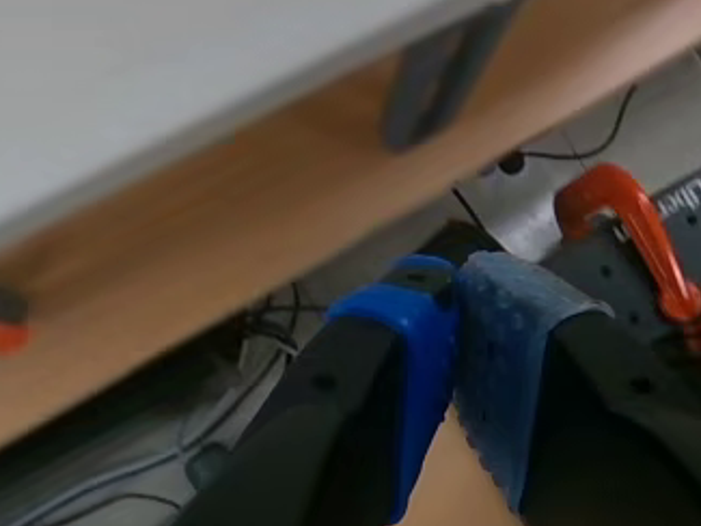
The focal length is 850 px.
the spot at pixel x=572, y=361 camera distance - 0.096 m.
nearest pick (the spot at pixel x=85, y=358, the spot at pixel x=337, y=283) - The spot at pixel x=85, y=358.
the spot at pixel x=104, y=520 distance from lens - 1.201 m.
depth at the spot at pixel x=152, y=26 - 0.253 m.
